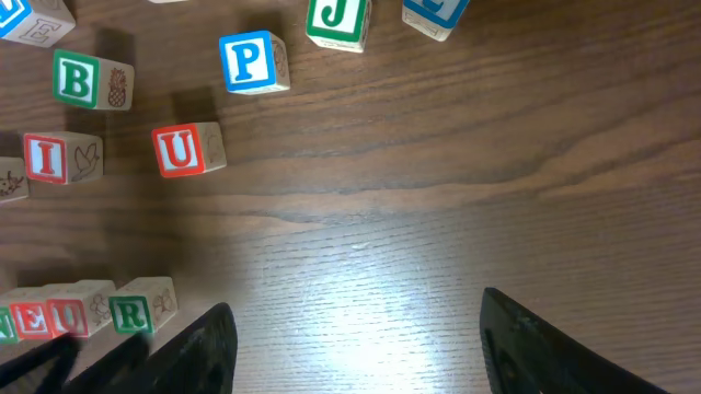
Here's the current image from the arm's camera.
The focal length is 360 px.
Suppose the camera faces due south. Is the block at <252, 50> on the east or west side of the pineapple drawing? west
Sorting the red-edged cube at <188, 143> and the pineapple drawing by pixel row counted from the top, largest first, which ends up first in the list: the pineapple drawing or the red-edged cube at <188, 143>? the red-edged cube
If the picture were mirrored top-to-bottom, would the red-edged cube at <188, 143> then sit nearer the top edge than the pineapple drawing? yes
Suppose a tracker confused the two and placed the block at <252, 50> at the pineapple drawing's location. In the image, is its error toward the right or left? left
Where should a robot be, right or left of the red-edged cube at <188, 143>, to push it away from the side edge of the picture it's nearest? left
